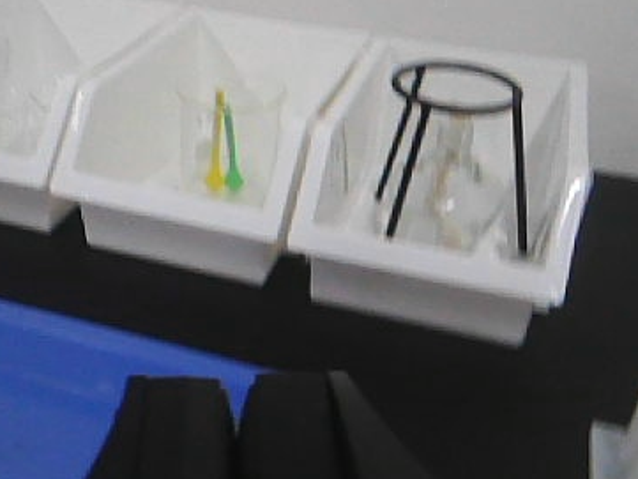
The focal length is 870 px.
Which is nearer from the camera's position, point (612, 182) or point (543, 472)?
point (543, 472)

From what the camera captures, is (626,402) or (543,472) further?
(626,402)

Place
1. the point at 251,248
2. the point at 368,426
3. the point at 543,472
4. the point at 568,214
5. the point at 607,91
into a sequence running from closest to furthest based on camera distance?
1. the point at 368,426
2. the point at 543,472
3. the point at 568,214
4. the point at 251,248
5. the point at 607,91

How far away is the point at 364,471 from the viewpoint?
0.301ft

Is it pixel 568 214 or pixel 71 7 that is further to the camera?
pixel 71 7

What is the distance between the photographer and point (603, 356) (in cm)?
53.9

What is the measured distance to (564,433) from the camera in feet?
1.570

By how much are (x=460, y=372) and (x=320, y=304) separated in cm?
9.5

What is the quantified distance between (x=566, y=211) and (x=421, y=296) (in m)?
0.095

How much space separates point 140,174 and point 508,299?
0.926ft

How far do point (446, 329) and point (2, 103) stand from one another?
1.321 ft

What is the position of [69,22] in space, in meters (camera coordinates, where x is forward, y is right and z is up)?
(0.738, -0.216, 0.190)

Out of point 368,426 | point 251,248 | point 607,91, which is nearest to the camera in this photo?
point 368,426

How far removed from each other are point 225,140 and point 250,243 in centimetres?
9.1

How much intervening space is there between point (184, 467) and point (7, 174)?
50.1 centimetres

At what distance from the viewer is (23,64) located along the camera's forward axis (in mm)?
722

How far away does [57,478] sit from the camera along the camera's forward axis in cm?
41.5

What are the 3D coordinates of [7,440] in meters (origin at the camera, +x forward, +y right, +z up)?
(0.432, -0.156, -0.102)

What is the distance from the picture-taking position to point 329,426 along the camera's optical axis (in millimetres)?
105

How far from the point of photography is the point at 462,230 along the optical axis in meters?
0.593

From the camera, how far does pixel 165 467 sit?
0.303ft

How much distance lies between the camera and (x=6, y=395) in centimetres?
45.8

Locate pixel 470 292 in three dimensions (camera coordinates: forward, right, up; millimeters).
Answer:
(515, 87, -30)
